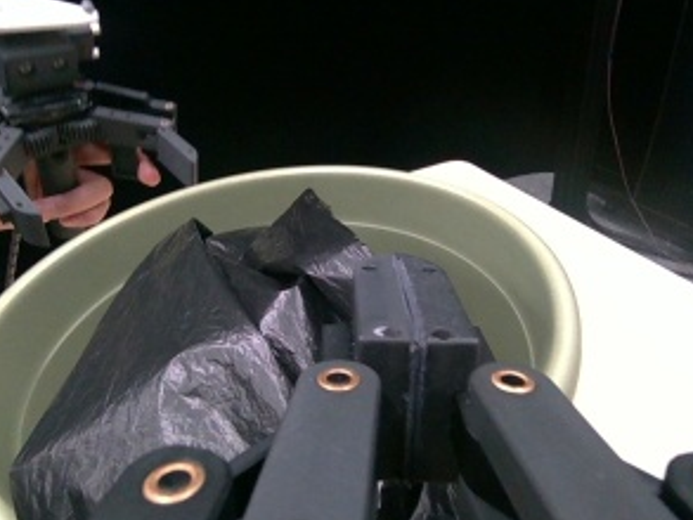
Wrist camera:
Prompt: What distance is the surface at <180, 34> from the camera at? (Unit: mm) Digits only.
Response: 1078

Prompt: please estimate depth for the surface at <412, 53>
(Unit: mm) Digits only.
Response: 1312

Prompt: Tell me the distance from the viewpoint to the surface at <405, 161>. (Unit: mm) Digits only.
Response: 1469

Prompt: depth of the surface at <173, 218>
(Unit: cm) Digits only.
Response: 26.5

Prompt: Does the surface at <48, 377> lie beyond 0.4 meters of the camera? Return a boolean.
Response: False

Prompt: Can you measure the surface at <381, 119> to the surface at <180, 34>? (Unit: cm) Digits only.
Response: 54.3

